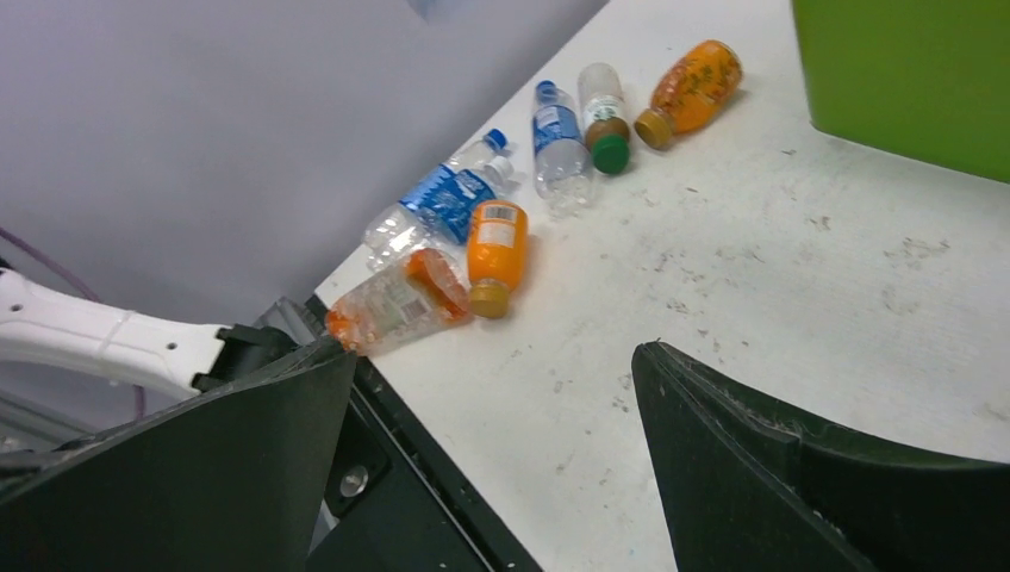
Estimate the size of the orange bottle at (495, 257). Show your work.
Actual span: about 12.4 cm
Edge pixels: (492, 318), (499, 200)
Span in the image = sqrt((499 - 492)^2 + (318 - 200)^2) = 118 px
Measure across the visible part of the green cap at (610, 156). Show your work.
Actual span: about 4.0 cm
Edge pixels: (610, 135), (610, 173)
Span in the image = 173 - 135 = 38 px
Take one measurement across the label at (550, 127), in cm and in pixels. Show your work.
Actual span: about 5.2 cm
Edge pixels: (534, 131), (577, 121)
Span in the image = sqrt((577 - 534)^2 + (131 - 121)^2) = 44 px
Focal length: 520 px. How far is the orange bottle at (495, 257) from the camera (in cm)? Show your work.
Distance = focal length * actual span / span in the image = 520 * 12.4 / 118 = 54.6 cm
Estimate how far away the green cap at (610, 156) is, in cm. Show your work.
Distance = focal length * actual span / span in the image = 520 * 4.0 / 38 = 54.7 cm
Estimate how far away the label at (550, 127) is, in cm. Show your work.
Distance = focal length * actual span / span in the image = 520 * 5.2 / 44 = 61.5 cm
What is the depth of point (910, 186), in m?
0.405
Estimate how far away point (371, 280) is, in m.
0.563
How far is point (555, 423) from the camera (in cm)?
42.7
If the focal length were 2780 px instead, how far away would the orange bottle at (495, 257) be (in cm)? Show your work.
Distance = focal length * actual span / span in the image = 2780 * 12.4 / 118 = 292.1 cm
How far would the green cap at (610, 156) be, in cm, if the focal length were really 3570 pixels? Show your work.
Distance = focal length * actual span / span in the image = 3570 * 4.0 / 38 = 375.8 cm
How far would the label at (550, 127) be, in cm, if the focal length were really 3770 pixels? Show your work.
Distance = focal length * actual span / span in the image = 3770 * 5.2 / 44 = 445.5 cm
